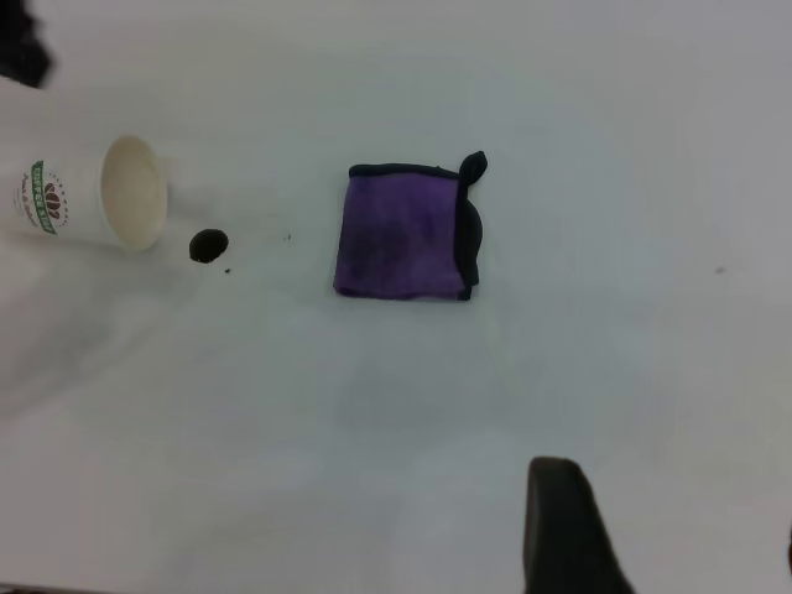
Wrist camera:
Would placing the stain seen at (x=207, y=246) require less free space than placing the purple rag? Answer: Yes
If the stain were tagged 'small' and the purple rag tagged 'large', would the tags be wrong? Answer: No
Reading this photo right to left, which comes first, the stain or the purple rag? Answer: The purple rag
If you swept your gaze across the photo from one side edge to the other, which edge, left or right, should you start from to reach the cup as late as possible? Answer: Right
If this photo were turned upside down, would the purple rag show up to the left or right of the cup? Answer: Left
